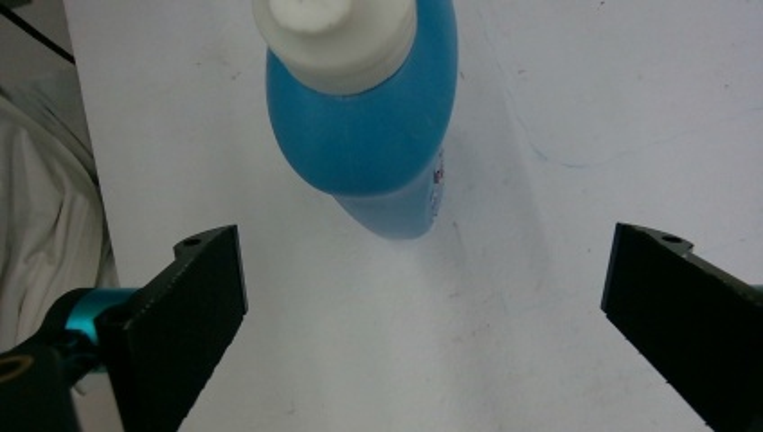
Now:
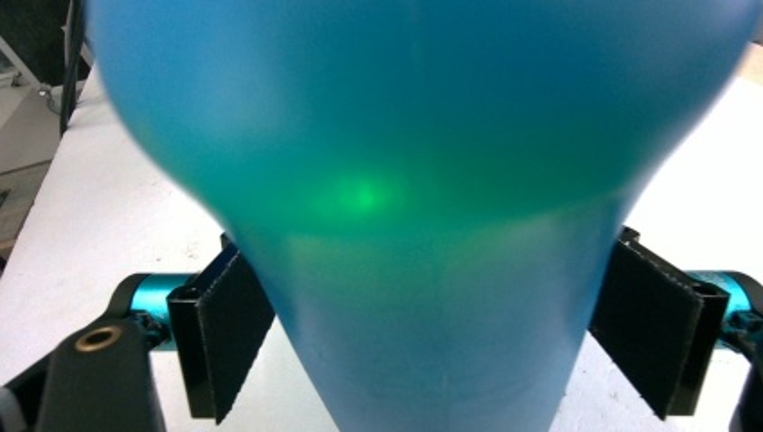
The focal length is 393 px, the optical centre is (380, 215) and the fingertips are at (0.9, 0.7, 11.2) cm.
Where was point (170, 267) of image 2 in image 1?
[209, 71]
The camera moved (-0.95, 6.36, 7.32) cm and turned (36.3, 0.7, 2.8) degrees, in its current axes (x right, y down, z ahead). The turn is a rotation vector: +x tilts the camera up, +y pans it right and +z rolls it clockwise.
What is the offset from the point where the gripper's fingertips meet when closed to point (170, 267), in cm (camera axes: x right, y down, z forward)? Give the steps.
In image 1: (209, 71)
Lens distortion: small
Corrected for the turn = (209, 71) rotated by (-36.3, -0.7, -2.8) degrees = (205, 338)
Shift in y = 338 − 267 = 71 px
Pixels from centre = 338 − 215 = 123 px
Depth = (focal length × move down − pixels from centre × move ahead) ÷ shift = (393 × 6.36 − 123 × 7.32) ÷ 71 = (2499.48 − 900.36) ÷ 71 = 1599.12 ÷ 71 = 22.5 cm
Right of the camera ≈ -12.2 cm
Down from the camera ≈ 3.0 cm
Offset = (right, down, depth) − fingertips = (-12.2, 3.0, 22.5) − (0.9, 0.7, 11.2) = (-13.1, 2.3, 11.3) cm
Between the fingers? no
